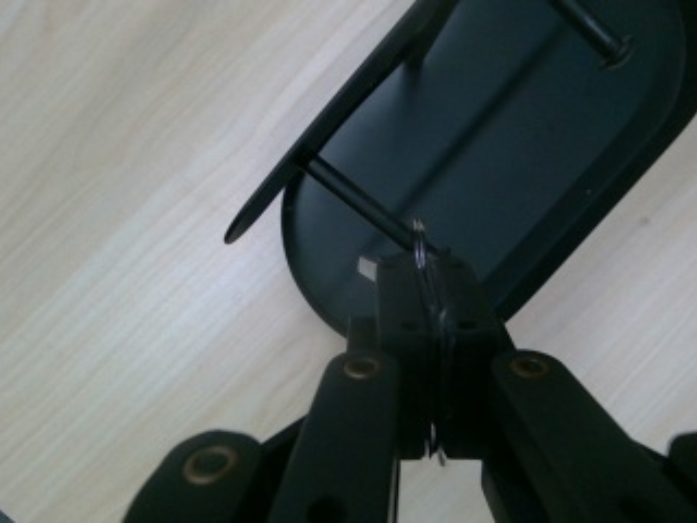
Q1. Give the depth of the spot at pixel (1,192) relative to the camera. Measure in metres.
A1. 0.286 m

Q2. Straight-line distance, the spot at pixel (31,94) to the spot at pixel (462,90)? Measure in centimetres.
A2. 25.2 cm

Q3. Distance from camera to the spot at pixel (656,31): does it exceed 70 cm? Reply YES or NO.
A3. NO

